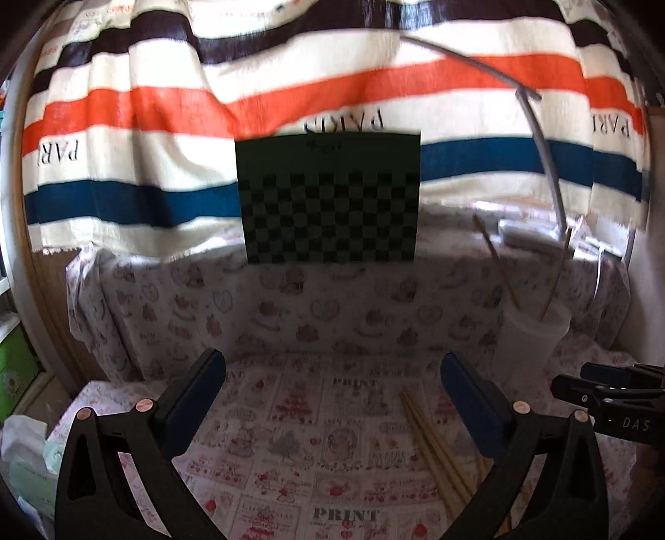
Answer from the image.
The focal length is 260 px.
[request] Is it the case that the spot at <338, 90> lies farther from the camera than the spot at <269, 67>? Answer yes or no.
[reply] Yes
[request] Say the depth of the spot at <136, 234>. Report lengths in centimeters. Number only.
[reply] 25.7
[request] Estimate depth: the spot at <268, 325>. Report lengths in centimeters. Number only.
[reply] 31.4
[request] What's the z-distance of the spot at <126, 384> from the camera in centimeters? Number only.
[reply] 26.9
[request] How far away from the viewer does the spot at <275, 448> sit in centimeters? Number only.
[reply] 20.2
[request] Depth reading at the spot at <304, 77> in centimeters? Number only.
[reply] 23.2
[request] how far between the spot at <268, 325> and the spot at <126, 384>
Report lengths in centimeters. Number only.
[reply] 25.8
